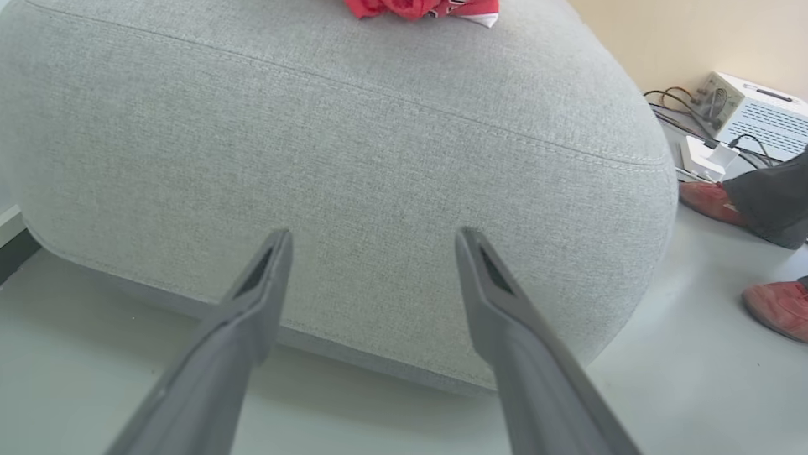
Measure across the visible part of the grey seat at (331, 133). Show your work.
Real span ≈ 27.7 cm
Edge pixels: (310, 350), (344, 6)
Span in pixels = √((344 − 310)² + (350 − 6)²) = 346 px
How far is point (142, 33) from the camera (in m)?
0.26
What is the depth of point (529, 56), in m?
0.30
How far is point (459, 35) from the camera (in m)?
0.30
